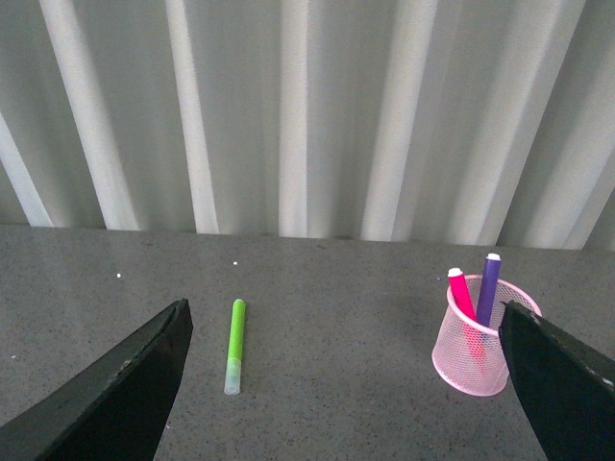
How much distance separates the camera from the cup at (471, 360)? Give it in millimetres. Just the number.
387

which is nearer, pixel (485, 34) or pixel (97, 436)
pixel (97, 436)

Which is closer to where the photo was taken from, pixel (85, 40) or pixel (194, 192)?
pixel (85, 40)

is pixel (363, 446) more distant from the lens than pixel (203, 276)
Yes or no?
No

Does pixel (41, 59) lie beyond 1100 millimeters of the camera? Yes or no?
No

